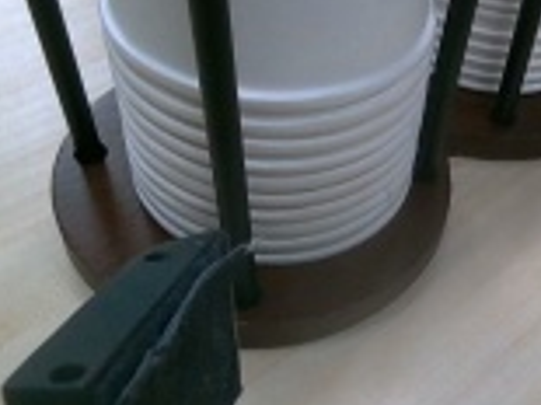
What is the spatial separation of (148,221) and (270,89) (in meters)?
0.063

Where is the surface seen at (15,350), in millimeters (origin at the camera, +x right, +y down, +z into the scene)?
(-57, 35, 188)

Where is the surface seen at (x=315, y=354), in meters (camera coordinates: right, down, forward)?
(0.011, 0.037, 0.185)

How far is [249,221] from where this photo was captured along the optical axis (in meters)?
0.163

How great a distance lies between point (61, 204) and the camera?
20.4 centimetres

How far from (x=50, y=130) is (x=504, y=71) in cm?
13.6

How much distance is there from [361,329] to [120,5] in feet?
0.304

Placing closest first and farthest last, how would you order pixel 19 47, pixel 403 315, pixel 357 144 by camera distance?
pixel 357 144
pixel 403 315
pixel 19 47

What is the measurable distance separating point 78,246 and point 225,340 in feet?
0.349

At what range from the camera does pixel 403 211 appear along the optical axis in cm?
20.0

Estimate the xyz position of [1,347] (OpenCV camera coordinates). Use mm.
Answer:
(-60, 34, 189)

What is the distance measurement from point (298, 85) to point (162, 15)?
0.093 feet

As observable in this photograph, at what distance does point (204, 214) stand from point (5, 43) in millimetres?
127

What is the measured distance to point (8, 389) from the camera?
70 mm

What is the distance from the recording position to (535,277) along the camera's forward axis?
200mm

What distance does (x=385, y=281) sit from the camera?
18.7cm

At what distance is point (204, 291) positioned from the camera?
8.9cm

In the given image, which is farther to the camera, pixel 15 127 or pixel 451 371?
pixel 15 127

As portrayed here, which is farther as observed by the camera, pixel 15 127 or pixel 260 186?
pixel 15 127

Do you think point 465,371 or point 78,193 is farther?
point 78,193

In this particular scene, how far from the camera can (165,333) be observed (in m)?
0.080

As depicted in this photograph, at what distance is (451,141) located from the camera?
230 mm

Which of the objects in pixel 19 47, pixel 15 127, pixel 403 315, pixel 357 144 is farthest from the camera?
pixel 19 47
